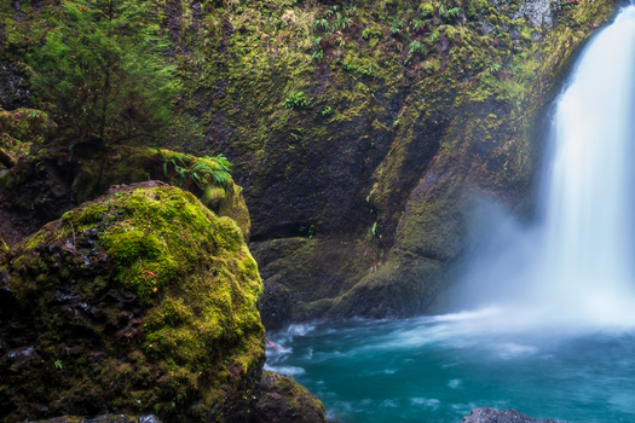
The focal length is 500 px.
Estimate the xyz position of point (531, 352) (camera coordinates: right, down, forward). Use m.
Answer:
(4.00, 2.58, 9.02)

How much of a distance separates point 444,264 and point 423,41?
19.1ft

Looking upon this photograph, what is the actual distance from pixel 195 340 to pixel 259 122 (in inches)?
311

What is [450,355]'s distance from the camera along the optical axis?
30.0ft

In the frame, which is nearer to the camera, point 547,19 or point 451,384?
point 451,384

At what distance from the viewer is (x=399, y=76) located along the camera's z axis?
12319 millimetres

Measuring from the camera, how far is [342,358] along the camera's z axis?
9.37 m

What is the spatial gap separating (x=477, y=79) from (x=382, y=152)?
340 cm

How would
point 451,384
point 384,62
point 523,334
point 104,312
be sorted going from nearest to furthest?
1. point 104,312
2. point 451,384
3. point 523,334
4. point 384,62

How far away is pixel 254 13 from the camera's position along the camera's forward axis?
467 inches

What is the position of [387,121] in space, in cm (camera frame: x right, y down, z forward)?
(181, -226, 1212)

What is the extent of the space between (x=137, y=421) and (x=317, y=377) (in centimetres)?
555

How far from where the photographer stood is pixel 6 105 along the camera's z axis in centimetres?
1019

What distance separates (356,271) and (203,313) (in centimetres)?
778

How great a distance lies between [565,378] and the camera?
766cm

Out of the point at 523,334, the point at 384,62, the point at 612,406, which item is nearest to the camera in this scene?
the point at 612,406

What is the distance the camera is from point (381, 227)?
39.2 feet

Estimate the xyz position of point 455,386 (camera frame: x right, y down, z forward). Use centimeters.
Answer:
(217, 265, 773)

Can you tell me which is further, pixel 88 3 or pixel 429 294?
pixel 429 294

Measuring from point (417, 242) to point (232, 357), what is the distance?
314 inches

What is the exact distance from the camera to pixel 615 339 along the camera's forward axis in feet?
30.6

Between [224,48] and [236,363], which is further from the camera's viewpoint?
[224,48]

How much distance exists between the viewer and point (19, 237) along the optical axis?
7893mm
